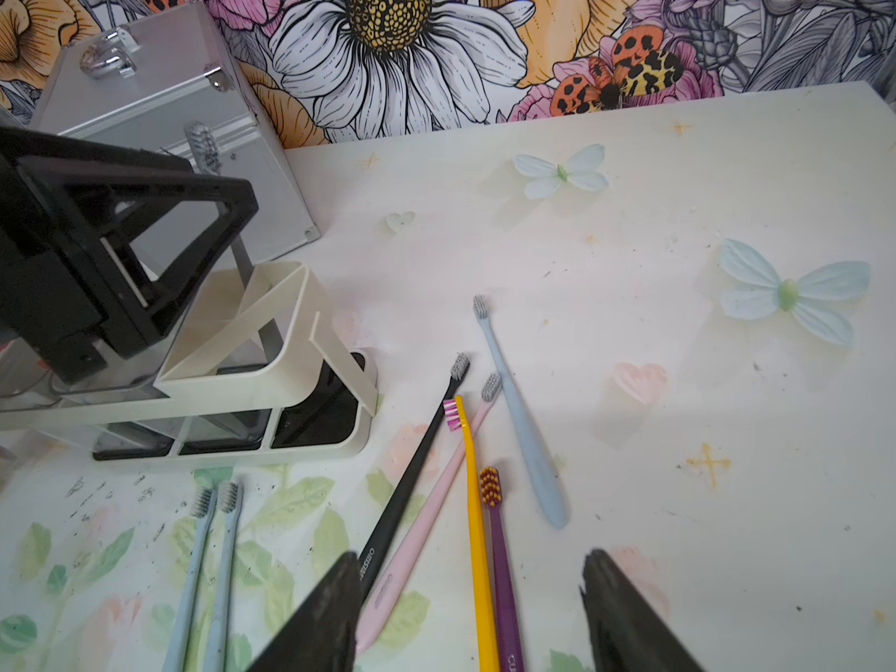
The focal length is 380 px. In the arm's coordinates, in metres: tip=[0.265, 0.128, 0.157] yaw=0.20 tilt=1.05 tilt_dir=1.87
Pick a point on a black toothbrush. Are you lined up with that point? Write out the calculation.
Black toothbrush: at (404, 491)
Going straight down, the gripper lands at: (516, 593)
Gap right in the image ≈ -0.073 m
Gap up in the image ≈ 0.057 m
Image right, in the arm's axes = (cos(yaw), sin(yaw)) = (cos(0.20), sin(0.20)) = (0.980, 0.199)
Image up, in the arm's axes = (-sin(yaw), cos(yaw)) = (-0.199, 0.980)
Move = gap right × image right + gap up × image up = -0.073 × (0.980, 0.199) + 0.057 × (-0.199, 0.980) = (-0.083, 0.041) m
New position = tip + move = (0.265, 0.128) + (-0.083, 0.041) = (0.182, 0.169) m
Length of the move = √((-0.083)² + 0.041²) = 0.093 m
Lined up (within 0.02 m)? 0.093 ≥ 0.02, so no
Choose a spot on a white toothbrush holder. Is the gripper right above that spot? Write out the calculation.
White toothbrush holder: at (223, 380)
Going straight down, the gripper lands at: (516, 593)
Gap right in the image ≈ -0.139 m
Gap up in the image ≈ 0.084 m
Image right, in the arm's axes = (cos(yaw), sin(yaw)) = (cos(0.20), sin(0.20)) = (0.980, 0.199)
Image up, in the arm's axes = (-sin(yaw), cos(yaw)) = (-0.199, 0.980)
Move = gap right × image right + gap up × image up = -0.139 × (0.980, 0.199) + 0.084 × (-0.199, 0.980) = (-0.153, 0.055) m
New position = tip + move = (0.265, 0.128) + (-0.153, 0.055) = (0.112, 0.183) m
Length of the move = √((-0.153)² + 0.055²) = 0.163 m
Lined up (within 0.02 m)? 0.163 ≥ 0.02, so no
